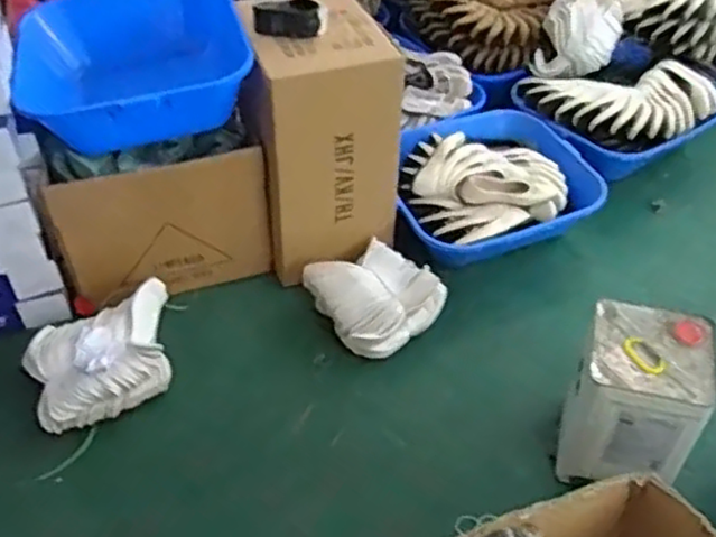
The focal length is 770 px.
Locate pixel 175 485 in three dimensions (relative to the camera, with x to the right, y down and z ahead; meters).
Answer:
(-0.400, 0.476, 1.682)

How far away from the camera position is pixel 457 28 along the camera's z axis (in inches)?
104.12

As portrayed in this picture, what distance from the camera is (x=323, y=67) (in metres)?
1.749

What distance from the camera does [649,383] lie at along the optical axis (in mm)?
1431

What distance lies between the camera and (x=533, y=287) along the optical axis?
2122 mm

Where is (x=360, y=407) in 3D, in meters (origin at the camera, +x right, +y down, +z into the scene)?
(0.006, 0.327, 1.804)

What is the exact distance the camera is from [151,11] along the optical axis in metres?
2.039

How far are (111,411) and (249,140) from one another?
2.347ft

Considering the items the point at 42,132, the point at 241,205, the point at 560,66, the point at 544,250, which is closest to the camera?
the point at 42,132

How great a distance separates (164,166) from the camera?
1.862 m

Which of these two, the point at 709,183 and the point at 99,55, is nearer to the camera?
the point at 99,55

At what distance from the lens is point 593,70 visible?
2631mm

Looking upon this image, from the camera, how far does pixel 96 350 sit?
69.33 inches

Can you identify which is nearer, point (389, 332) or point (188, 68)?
point (389, 332)

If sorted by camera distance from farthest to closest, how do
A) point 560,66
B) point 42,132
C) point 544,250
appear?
point 560,66 > point 544,250 > point 42,132

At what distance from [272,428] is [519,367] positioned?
2.003ft

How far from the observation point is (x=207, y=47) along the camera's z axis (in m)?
2.061

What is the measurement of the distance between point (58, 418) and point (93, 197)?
523 mm

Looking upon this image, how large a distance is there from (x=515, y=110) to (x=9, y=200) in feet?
5.076

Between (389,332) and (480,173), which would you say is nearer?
(389,332)

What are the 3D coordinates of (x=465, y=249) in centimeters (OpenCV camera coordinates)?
(29.2, -5.1, 208.5)

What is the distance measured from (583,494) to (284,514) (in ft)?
2.549

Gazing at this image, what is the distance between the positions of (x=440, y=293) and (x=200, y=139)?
0.707m
